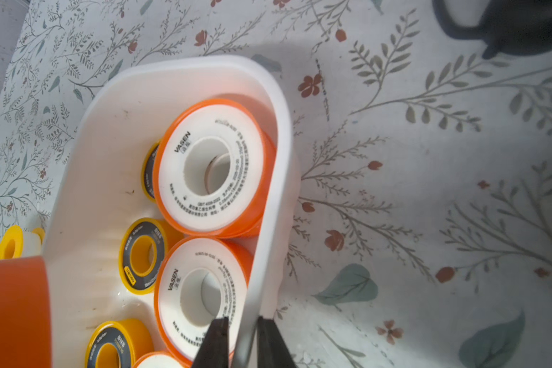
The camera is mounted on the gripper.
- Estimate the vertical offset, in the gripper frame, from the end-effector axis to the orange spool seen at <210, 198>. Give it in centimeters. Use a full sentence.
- Seen from the wrist camera, the orange spool seen at <210, 198> sits off the gripper axis vertically, at 3.0 cm up.
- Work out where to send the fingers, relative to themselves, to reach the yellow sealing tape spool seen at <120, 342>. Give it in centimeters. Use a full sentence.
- Along the gripper's own axes, the yellow sealing tape spool seen at <120, 342> is offset from the fingertips by 9.2 cm to the left, 8.3 cm down and 5.2 cm forward.
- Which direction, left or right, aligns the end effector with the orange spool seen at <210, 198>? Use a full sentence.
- To center on the orange spool seen at <210, 198>, the arm must translate left.
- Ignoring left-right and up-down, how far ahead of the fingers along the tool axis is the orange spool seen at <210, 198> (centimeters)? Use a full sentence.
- Moving straight along its axis, the tool tip reaches the level of the orange spool seen at <210, 198> after 5.2 cm.
